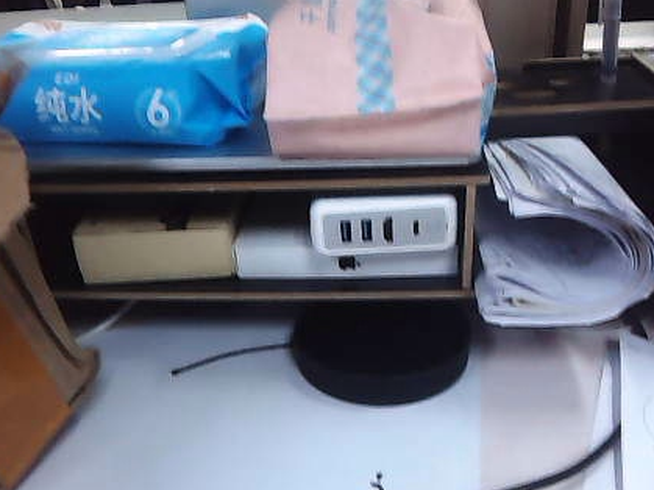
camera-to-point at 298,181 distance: 375 millimeters
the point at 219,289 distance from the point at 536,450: 193 millimeters
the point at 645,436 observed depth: 343 millimeters
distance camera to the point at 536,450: 340 millimeters
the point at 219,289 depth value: 410 millimeters
